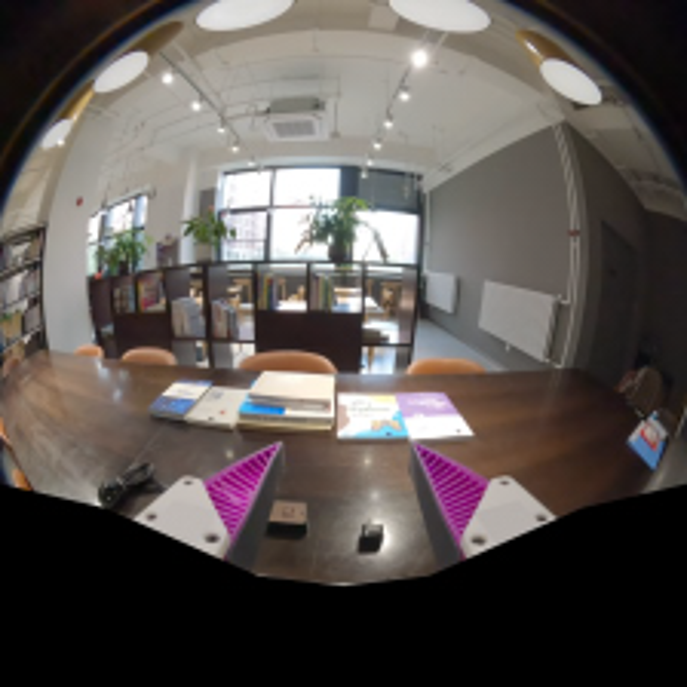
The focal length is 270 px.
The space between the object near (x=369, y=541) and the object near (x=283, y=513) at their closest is 10 cm.
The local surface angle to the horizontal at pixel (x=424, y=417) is 1 degree.
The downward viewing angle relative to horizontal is 17 degrees.
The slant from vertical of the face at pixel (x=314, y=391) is 89 degrees.
